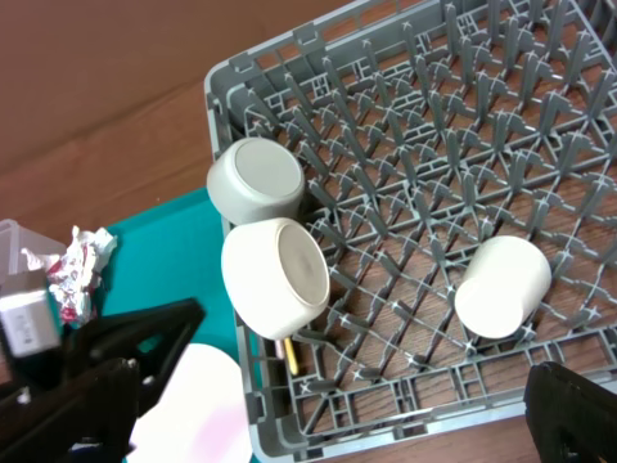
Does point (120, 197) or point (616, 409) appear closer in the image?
point (616, 409)

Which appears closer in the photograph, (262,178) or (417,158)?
(262,178)

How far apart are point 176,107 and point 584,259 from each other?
643 millimetres

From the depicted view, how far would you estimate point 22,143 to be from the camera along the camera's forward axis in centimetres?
79.8

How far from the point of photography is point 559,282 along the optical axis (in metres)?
0.418

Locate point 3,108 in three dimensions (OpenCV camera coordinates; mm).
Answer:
(-509, -205, 718)

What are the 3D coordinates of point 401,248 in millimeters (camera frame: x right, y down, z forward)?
(111, 21, 492)

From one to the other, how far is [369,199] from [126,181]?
1.402ft

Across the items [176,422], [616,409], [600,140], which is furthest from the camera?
[176,422]

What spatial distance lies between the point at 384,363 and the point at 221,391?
0.208m

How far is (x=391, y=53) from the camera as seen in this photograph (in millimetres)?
575

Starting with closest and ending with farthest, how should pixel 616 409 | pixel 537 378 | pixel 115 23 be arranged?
pixel 616 409
pixel 537 378
pixel 115 23

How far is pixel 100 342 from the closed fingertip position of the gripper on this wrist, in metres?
0.252

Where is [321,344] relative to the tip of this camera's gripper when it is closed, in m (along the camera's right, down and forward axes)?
(0.011, 0.095, 0.384)

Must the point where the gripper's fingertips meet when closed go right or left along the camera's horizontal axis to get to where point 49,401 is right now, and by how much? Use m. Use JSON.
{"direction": "left", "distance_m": 0.049}

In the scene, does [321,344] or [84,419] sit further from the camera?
[321,344]

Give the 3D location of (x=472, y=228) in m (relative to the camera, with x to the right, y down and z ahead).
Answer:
(0.188, -0.004, 0.468)

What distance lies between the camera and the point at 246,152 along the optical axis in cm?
48.0

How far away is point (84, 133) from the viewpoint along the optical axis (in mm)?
795

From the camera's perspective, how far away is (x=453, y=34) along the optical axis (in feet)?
1.709

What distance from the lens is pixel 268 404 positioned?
42.6 cm

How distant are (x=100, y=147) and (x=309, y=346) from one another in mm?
541

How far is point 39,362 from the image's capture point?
0.912ft

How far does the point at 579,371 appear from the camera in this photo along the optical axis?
1.277 feet

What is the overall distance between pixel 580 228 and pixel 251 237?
1.122ft

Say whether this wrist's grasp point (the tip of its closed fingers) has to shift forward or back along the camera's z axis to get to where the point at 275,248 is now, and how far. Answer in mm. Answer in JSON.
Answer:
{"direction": "forward", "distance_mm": 284}

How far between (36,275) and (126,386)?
0.760 ft
